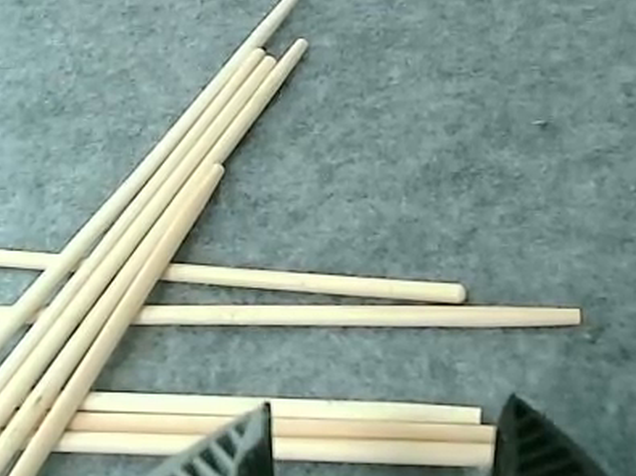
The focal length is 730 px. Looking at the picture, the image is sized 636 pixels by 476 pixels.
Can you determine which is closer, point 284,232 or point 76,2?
point 284,232

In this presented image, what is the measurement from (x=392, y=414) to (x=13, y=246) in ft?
0.46

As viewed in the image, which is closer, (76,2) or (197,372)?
(197,372)

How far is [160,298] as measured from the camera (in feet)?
0.71

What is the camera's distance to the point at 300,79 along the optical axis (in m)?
0.26

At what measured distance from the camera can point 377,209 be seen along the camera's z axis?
221 millimetres

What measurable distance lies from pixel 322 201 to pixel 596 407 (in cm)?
10.0

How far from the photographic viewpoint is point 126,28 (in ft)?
0.97

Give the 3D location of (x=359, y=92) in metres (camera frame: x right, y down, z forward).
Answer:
(0.014, -0.049, 0.251)

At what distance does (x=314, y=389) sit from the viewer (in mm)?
190

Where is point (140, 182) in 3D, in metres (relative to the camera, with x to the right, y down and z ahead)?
(-0.057, -0.018, 0.240)

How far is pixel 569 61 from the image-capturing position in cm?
24.1

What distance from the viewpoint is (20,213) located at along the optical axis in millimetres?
249

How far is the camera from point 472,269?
0.20m

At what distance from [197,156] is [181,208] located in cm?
2.2

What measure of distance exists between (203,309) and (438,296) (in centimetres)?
6.7

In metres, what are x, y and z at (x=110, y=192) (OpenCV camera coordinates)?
(-0.069, -0.015, 0.247)

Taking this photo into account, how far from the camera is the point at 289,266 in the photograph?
0.21 metres

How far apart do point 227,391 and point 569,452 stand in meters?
0.11

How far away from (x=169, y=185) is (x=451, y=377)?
109mm

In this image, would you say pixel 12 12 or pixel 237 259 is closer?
pixel 237 259
